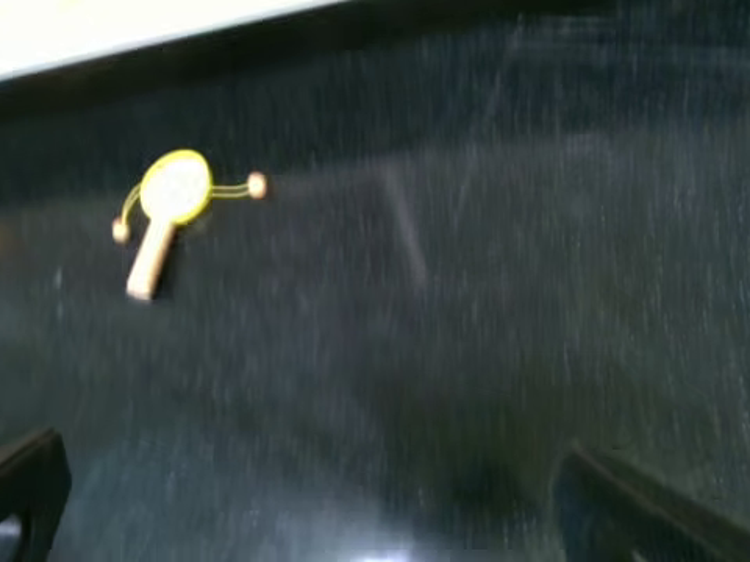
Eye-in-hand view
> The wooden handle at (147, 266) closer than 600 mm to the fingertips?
Yep.
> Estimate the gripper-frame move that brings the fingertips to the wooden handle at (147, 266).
Left: 105 mm, down: 66 mm, forward: 210 mm.
